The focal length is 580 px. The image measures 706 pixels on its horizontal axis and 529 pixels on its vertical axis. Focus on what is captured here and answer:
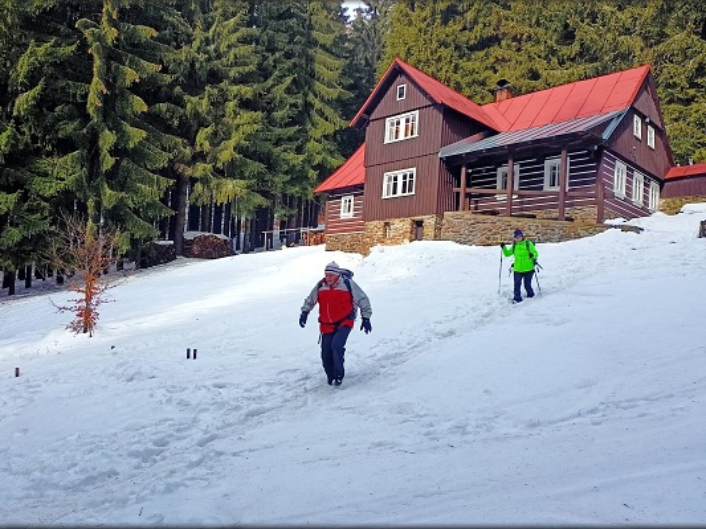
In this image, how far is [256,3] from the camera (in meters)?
38.0

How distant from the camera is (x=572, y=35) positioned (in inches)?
1466

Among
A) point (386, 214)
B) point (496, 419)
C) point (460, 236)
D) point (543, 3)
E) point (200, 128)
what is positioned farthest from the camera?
point (543, 3)

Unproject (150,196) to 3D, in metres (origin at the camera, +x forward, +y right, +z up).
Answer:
(24.98, -8.72, 2.94)

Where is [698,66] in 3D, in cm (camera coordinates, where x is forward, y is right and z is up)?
(3383, 1978, 1133)

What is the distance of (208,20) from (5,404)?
30.4 meters

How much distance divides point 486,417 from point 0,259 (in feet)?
68.4

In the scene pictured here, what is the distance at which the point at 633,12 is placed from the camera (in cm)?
3568

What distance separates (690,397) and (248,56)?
31616 millimetres

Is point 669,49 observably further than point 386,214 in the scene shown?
Yes

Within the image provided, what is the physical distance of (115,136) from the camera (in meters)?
24.1

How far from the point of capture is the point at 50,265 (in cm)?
2288

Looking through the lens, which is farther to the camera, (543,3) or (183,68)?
(543,3)

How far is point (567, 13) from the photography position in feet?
120

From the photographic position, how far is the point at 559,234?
20109 mm

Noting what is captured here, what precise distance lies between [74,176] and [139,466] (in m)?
20.0

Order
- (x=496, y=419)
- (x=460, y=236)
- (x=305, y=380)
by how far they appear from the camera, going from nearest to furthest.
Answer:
1. (x=496, y=419)
2. (x=305, y=380)
3. (x=460, y=236)

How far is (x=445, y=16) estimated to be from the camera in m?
39.7

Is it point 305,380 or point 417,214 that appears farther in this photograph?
point 417,214

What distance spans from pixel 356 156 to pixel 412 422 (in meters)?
27.0

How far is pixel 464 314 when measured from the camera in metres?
12.2

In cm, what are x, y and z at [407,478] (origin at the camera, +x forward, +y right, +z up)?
(514, 48, -188)

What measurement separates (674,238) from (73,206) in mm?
22417
